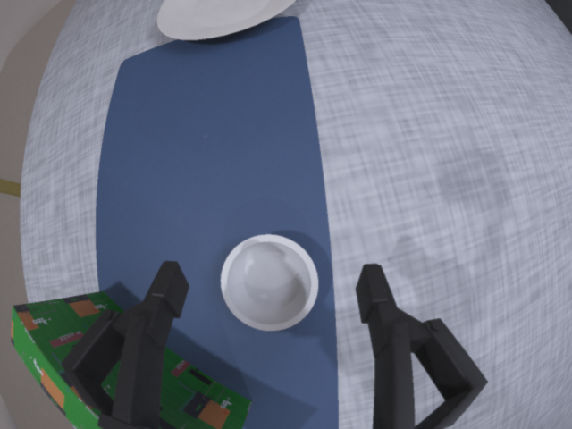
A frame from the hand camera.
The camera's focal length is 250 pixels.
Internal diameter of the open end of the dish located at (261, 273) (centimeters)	5.3
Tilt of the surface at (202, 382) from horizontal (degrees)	90
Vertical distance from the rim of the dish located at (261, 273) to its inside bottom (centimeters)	1.7
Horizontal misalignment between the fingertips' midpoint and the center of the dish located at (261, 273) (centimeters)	1.3
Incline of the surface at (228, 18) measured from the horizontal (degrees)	0
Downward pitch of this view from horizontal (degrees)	82
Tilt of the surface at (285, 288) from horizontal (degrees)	0
